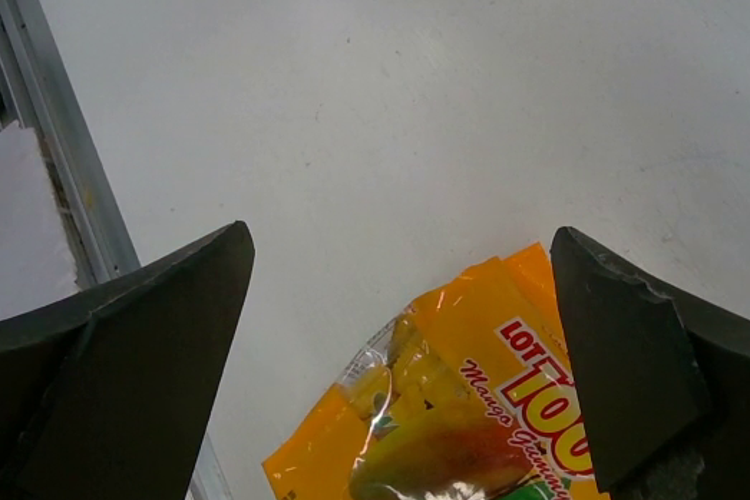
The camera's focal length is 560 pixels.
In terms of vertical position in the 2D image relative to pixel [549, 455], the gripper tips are further up.
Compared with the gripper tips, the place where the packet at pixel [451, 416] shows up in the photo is lower.
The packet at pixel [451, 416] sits 137 millimeters from the gripper's fingertips.
